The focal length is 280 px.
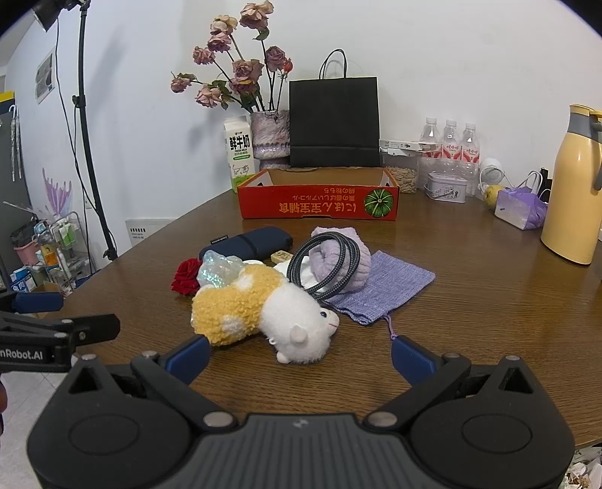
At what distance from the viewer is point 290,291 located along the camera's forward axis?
0.830ft

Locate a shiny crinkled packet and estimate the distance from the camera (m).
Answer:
(220, 269), 0.292 m

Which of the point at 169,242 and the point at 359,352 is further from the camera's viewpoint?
the point at 169,242

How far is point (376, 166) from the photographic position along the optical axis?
69.1cm

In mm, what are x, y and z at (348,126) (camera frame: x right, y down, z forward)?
(123, -385, 666)

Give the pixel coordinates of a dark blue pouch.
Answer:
[247, 241]

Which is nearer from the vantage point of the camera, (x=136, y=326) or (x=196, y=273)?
(x=136, y=326)

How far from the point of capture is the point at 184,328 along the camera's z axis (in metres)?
0.286

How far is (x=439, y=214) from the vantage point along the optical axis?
1.851 ft

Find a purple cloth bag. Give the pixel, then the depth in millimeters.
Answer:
(380, 286), 329 millimeters

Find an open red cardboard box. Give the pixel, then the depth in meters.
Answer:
[320, 201], 0.534 meters

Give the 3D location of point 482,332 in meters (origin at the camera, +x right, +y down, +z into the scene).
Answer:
(0.192, 0.065, 0.248)

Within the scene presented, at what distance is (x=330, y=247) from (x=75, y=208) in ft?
6.099

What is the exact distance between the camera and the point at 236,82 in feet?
1.943

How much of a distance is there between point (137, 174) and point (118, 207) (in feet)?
0.888

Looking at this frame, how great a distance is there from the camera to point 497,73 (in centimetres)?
51.4

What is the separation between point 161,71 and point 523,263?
4.266 ft

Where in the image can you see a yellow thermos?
(576,188)

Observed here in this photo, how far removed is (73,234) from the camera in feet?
4.097

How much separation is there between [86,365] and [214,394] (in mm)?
165

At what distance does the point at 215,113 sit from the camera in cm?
85.2

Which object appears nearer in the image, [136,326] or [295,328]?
[295,328]

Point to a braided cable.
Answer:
(324, 263)
